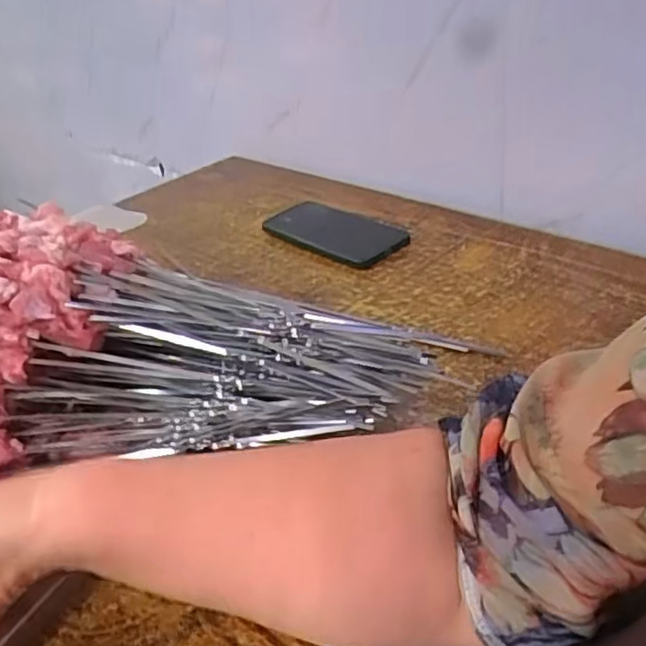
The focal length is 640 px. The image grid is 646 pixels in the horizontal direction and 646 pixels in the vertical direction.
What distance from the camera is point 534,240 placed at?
25.16 inches

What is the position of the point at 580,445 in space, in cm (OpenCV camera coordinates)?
(10.2, 4.8, 25.3)

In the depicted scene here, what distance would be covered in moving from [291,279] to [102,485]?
1.259 feet

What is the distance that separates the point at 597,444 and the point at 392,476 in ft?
0.30

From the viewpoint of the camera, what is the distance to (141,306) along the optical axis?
0.43m

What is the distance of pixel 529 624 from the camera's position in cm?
27.8

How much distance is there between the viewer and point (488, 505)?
0.933 ft

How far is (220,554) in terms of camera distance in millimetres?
281

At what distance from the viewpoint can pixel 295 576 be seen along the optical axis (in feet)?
0.92

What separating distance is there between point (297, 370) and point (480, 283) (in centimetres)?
24.8

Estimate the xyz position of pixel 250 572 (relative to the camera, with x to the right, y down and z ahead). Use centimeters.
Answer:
(-3.2, 11.0, 28.1)

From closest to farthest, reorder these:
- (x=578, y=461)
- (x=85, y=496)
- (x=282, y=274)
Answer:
(x=578, y=461), (x=85, y=496), (x=282, y=274)

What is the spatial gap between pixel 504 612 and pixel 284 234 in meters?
0.51

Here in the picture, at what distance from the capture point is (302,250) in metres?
0.69

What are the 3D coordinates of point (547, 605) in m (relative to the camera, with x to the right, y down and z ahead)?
(0.095, 0.120, 0.271)

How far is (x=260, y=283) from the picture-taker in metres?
0.65

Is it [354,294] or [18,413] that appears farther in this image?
[354,294]

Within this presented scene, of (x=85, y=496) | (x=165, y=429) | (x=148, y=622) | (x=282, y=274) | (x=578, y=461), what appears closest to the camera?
(x=578, y=461)

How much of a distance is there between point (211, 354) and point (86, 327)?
0.280ft

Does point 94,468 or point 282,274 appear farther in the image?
point 282,274

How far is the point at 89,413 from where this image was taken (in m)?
0.42

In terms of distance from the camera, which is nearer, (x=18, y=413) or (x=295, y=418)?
(x=295, y=418)

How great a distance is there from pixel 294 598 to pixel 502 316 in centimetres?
33.1
